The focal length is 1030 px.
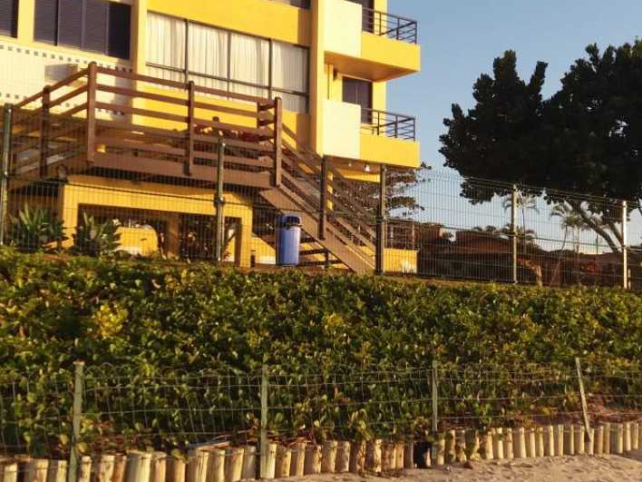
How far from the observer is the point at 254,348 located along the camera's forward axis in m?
12.5

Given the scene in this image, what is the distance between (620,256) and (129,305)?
39.2 feet

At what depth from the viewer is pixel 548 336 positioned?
52.0 ft

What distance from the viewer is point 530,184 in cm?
3545

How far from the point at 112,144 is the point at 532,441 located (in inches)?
351

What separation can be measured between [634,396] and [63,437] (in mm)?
9034

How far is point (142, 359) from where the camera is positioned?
11562mm

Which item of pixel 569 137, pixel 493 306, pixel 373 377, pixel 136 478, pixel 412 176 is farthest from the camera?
pixel 569 137

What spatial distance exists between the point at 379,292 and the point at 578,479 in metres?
4.54

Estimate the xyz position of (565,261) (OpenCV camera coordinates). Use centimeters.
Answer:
(471, 40, 2004)

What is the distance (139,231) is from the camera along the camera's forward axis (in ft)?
66.5

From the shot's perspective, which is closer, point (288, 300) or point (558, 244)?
point (288, 300)

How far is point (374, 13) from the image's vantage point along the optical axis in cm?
2872

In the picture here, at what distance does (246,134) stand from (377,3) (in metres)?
10.1

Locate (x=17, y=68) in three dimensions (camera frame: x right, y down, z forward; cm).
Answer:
(-623, -353, 2104)

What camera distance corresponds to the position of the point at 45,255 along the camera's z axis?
14025 mm

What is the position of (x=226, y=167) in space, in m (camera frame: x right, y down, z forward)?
(-1.83, -1.42, 19.94)

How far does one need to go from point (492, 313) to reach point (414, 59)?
13.5 meters

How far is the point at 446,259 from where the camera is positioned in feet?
60.1

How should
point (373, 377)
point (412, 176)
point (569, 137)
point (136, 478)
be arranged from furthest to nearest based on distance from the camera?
point (569, 137)
point (412, 176)
point (373, 377)
point (136, 478)

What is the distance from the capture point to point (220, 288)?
45.3 feet

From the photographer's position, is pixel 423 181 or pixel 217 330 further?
pixel 423 181

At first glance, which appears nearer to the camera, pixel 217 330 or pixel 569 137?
pixel 217 330
